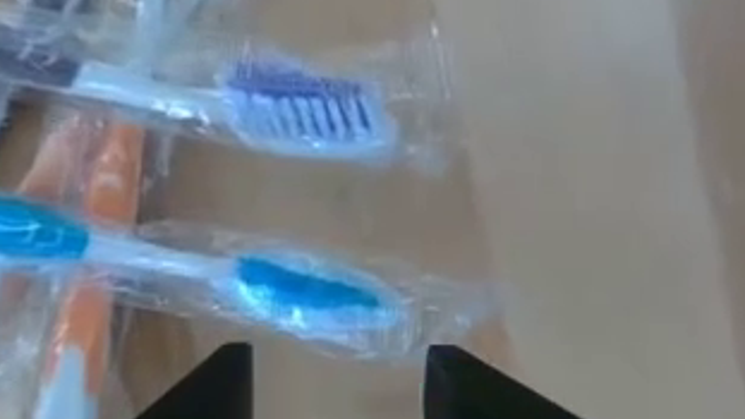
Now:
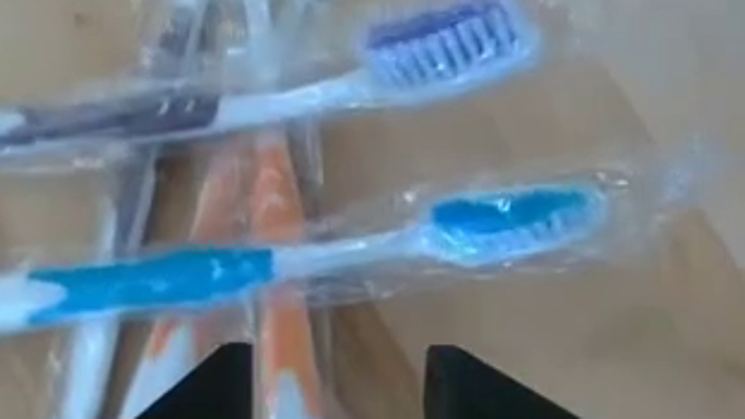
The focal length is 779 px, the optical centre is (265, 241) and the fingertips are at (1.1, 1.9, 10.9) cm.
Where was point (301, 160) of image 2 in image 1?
[153, 148]
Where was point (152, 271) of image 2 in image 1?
out of view
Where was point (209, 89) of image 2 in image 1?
[75, 53]
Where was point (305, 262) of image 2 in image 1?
[116, 258]
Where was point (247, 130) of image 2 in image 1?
[106, 103]
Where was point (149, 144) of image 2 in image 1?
[4, 83]
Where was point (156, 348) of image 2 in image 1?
out of view
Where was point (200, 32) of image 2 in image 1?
out of view
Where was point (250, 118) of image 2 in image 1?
[109, 94]
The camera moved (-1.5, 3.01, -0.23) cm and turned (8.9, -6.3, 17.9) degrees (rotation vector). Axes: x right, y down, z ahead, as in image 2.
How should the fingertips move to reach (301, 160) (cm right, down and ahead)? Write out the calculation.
Match in image 1: (153, 148)
Lens distortion: small
Corrected for the turn = (153, 148) rotated by (-8.9, 6.3, -17.9) degrees = (234, 293)
Shift in y = 293 − 160 = 133 px
Pixels from centre = 293 − 241 = 52 px
Depth = (focal length × move down − pixels from centre × move ahead) ÷ shift = (779 × 3.01 − 52 × (-0.23)) ÷ 133 = (2344.79 − (-11.96)) ÷ 133 = 2356.75 ÷ 133 = 17.7 cm
Right of the camera = (x − centre x) × depth ÷ focal length = (301 − 265) × 17.7 ÷ 779 = 0.8 cm
Down from the camera = (y − centre y) × depth ÷ focal length = (160 − 241) × 17.7 ÷ 779 = -1.8 cm
Offset = (right, down, depth) − fingertips = (0.8, -1.8, 17.7) − (1.1, 1.9, 10.9) = (-0.3, -3.7, 6.8) cm
Between the fingers? no
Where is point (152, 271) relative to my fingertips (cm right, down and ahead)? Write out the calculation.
Match in image 1: out of view, so can't triangulate
Depth by eye ≈ 17.0 cm
Right of the camera = (x − centre x) × depth ÷ focal length = (152 − 265) × 17.0 ÷ 779 = -2.5 cm
Down from the camera = (y − centre y) × depth ÷ focal length = (271 − 241) × 17.0 ÷ 779 = 0.7 cm
Offset = (right, down, depth) − fingertips = (-2.5, 0.7, 17.0) − (1.1, 1.9, 10.9) = (-3.6, -1.2, 6.1) cm
Between the fingers? no
